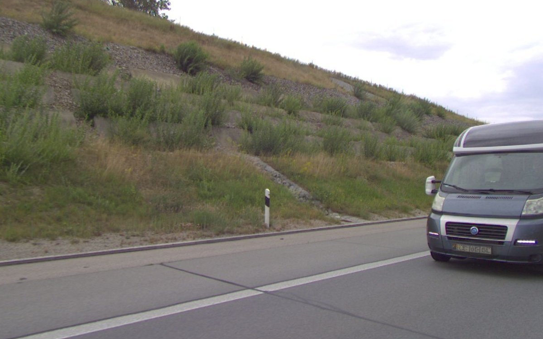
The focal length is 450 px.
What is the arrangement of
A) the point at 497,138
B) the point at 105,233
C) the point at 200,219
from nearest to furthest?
the point at 497,138
the point at 105,233
the point at 200,219

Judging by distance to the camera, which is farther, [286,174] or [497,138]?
[286,174]

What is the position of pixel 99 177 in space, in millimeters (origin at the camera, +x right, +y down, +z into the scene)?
(-4986, 235, 12590)

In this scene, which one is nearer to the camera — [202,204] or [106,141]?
[202,204]

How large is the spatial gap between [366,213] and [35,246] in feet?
37.4

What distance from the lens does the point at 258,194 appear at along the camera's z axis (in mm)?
15208

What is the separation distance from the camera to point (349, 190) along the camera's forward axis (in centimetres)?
1925

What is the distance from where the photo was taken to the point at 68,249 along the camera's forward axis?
8445mm

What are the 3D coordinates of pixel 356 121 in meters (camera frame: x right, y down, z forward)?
(7.29, -3.99, 39.93)

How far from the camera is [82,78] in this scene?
831 inches

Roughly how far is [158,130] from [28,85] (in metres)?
5.72

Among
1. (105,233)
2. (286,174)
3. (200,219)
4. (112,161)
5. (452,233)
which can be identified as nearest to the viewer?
(452,233)

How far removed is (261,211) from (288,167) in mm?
5170

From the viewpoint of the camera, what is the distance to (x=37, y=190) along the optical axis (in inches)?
428

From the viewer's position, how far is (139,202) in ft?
40.3

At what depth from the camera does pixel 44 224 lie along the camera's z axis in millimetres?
9550

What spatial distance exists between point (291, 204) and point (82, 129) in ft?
24.8

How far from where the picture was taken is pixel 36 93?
16.4m

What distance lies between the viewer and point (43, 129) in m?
14.2

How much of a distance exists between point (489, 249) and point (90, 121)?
41.6ft

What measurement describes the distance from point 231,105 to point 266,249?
18.5 metres

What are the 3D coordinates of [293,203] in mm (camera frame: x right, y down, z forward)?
(749, 1135, 15673)
